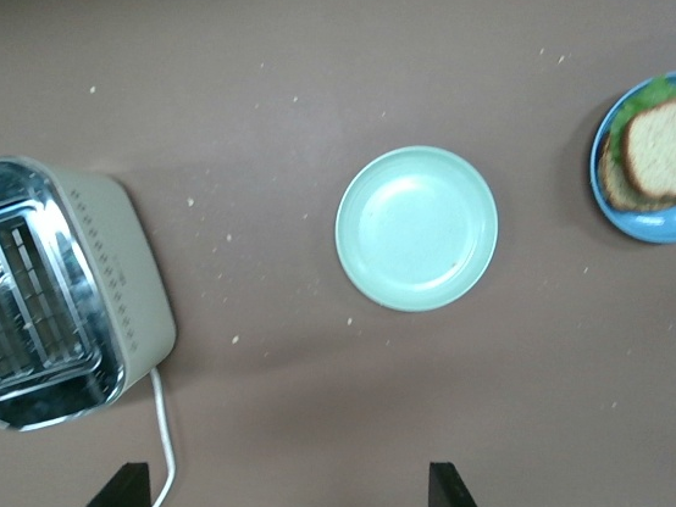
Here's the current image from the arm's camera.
remaining gripper advance to the toaster at (50, 307)? A rough figure will do.
=> 28 cm
In the image from the wrist camera, what shift lines the gripper up on the toaster at (50, 307)? A rough figure will do.
=> left by 24 cm; up by 3 cm
